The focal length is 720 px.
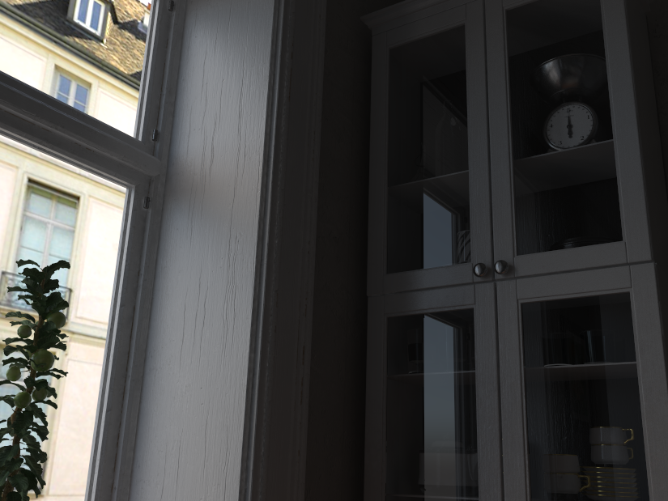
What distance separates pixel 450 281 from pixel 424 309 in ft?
0.36

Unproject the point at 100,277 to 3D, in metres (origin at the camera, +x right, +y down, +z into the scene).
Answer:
(-2.03, 0.23, 6.28)

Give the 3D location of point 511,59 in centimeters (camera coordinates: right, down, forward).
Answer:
(52, -56, 208)

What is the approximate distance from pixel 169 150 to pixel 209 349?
0.65 meters

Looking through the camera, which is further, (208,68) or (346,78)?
(346,78)

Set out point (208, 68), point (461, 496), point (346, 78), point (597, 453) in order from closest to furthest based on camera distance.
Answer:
point (597, 453) < point (461, 496) < point (208, 68) < point (346, 78)

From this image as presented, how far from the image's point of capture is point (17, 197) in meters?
5.71

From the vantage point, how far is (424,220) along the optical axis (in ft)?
6.90

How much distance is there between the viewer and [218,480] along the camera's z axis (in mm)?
1696

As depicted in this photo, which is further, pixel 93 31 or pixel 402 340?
pixel 93 31

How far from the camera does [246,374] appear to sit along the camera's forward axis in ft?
5.69

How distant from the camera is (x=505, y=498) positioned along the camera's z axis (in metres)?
1.75

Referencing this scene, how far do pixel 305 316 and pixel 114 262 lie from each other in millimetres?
4893

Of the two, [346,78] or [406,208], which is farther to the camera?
[346,78]

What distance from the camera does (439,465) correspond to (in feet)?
6.16

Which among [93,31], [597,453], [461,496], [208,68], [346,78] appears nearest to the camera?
[597,453]

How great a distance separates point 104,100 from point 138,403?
5.24 m

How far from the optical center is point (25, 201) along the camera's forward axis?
5772 millimetres

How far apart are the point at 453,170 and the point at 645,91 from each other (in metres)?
0.58

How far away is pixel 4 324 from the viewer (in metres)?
5.48

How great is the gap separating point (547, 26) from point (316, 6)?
0.69 m

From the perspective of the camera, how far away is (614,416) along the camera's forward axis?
1.67 m

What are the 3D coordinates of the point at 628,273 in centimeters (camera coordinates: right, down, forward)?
(71, 5, 172)
